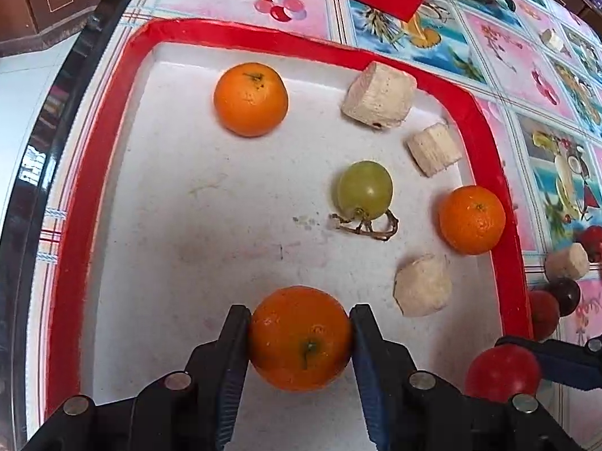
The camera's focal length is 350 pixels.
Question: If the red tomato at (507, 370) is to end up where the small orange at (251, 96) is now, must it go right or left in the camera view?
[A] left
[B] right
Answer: A

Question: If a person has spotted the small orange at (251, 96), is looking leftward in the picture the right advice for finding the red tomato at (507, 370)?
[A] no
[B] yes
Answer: A

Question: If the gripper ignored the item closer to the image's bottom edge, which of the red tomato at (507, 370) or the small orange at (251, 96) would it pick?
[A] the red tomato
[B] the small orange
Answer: B

